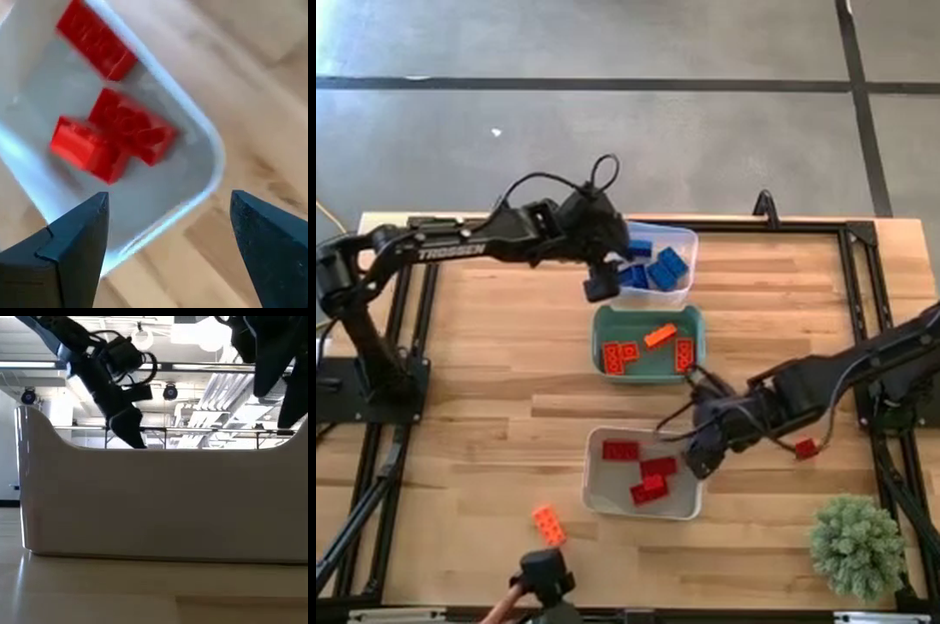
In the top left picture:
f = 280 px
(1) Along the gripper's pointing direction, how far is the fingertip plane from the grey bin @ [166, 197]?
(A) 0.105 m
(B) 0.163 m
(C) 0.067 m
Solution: A
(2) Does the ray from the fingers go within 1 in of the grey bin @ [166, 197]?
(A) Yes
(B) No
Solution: B
